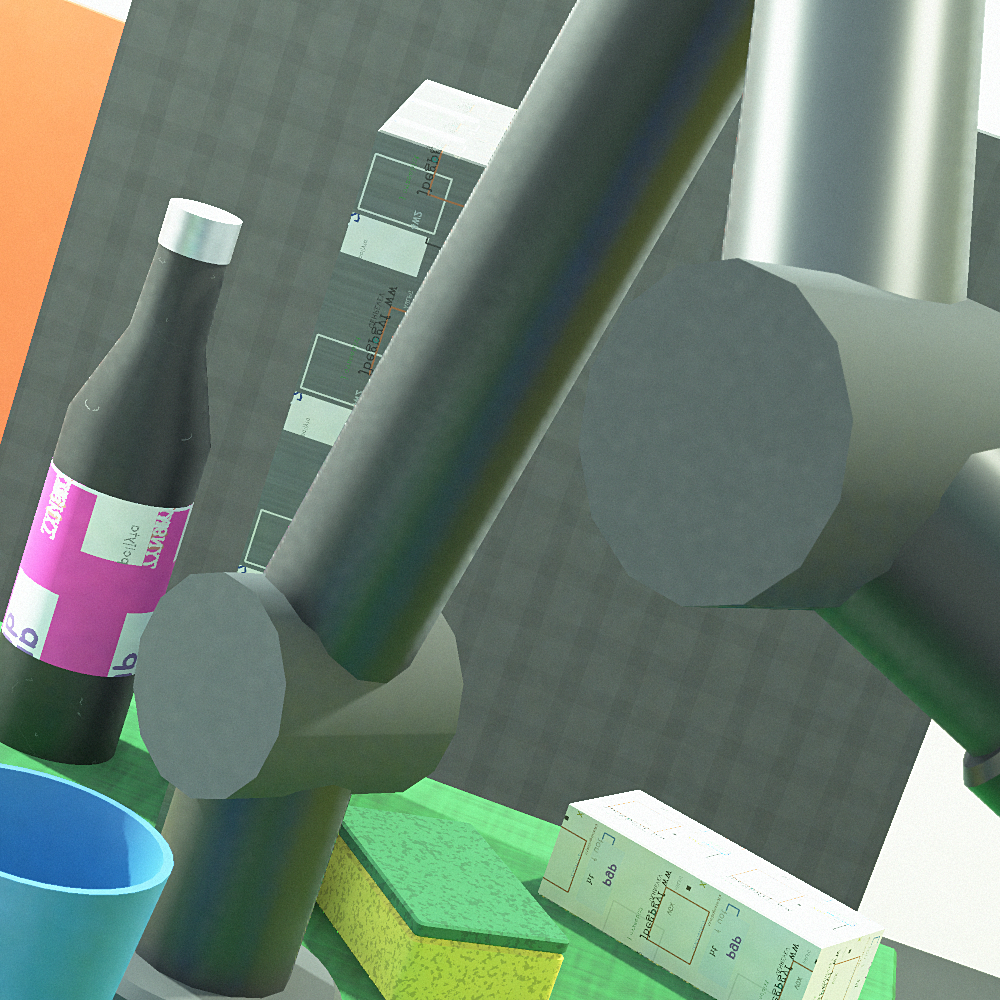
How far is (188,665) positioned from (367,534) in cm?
7.9

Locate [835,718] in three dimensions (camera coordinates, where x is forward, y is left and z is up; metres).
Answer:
(1.663, -0.186, -0.121)

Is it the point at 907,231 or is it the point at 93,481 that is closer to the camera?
the point at 907,231

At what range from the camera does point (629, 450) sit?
2.099 feet

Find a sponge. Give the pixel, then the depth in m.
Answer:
(436, 911), 1.107 m

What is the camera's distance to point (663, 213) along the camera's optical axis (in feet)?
2.942

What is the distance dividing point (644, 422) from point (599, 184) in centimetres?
25.4

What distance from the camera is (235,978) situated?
0.982m

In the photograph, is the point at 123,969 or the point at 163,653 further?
the point at 163,653

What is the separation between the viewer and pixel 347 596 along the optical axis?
3.084 feet

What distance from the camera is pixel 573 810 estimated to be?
4.091ft

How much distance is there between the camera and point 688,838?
125.3 cm

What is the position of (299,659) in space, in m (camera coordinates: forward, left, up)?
(0.938, 0.063, -0.050)

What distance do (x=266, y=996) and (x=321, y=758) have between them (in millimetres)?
94

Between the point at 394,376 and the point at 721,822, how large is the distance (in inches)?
31.84

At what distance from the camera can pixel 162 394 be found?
3.913ft

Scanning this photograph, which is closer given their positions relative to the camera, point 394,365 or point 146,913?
point 146,913

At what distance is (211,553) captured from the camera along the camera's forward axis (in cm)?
169.4
